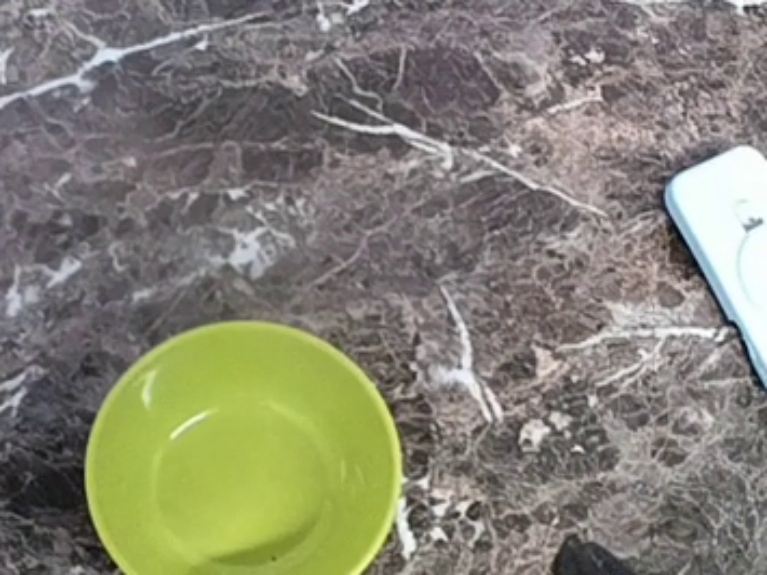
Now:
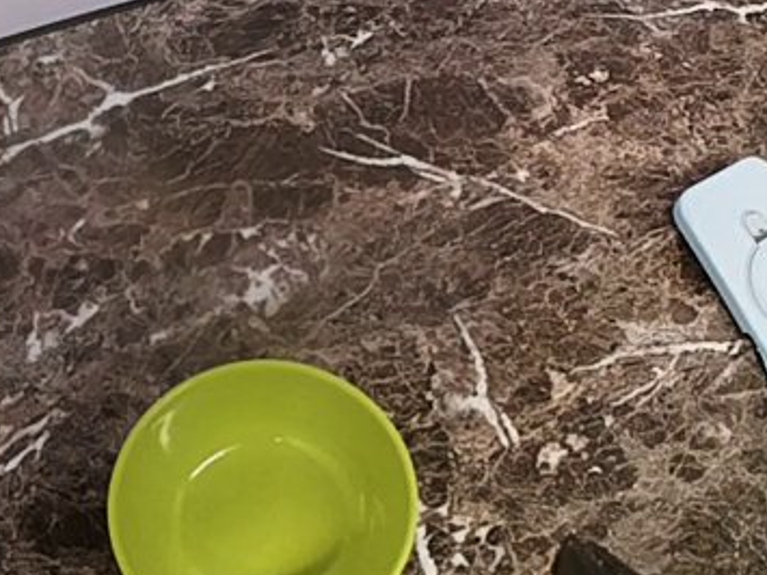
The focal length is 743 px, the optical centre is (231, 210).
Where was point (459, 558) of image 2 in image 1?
[438, 532]
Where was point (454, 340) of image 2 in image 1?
[440, 311]
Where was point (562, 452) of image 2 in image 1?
[545, 430]
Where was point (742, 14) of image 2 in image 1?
[739, 5]
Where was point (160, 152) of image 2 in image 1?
[150, 109]
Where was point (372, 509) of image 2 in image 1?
[354, 478]
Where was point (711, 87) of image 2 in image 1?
[706, 75]
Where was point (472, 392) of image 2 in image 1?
[456, 365]
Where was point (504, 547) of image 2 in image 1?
[484, 523]
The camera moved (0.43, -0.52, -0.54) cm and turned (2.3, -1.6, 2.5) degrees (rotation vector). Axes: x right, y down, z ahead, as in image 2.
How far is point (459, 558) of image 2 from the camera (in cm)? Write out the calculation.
In image 1: (438, 532)
Lens distortion: too large to triangulate
Depth ≈ 27.8 cm
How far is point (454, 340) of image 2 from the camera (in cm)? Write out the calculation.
In image 1: (440, 311)
Lens distortion: too large to triangulate
Depth ≈ 33.9 cm
